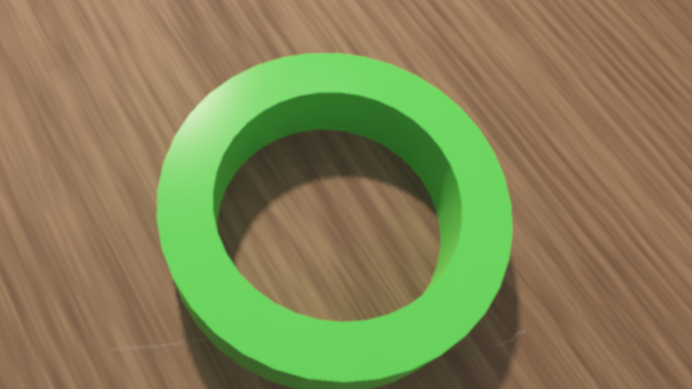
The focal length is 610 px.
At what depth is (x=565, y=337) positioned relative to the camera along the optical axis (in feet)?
0.66

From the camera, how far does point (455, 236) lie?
0.19 meters

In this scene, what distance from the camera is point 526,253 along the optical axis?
211 mm

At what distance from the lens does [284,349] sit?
0.16 meters

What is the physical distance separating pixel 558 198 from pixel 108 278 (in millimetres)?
157

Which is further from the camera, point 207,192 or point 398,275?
point 398,275

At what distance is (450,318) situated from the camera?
172mm

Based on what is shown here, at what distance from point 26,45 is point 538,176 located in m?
0.19

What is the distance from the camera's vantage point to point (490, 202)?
0.19 m

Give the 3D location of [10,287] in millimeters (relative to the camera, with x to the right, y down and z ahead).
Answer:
(-102, 28, 182)

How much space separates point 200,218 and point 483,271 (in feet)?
0.28

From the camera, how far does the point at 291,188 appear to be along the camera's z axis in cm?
20.9

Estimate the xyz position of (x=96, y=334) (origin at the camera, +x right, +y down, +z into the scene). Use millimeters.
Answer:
(-74, 42, 180)

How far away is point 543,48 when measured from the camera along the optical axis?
25.2cm

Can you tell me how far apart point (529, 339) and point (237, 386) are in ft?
0.31

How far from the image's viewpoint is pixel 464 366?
7.53 inches

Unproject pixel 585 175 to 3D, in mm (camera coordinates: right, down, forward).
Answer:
(89, -7, 228)

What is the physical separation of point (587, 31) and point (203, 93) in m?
0.16

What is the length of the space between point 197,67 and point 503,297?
13.7cm
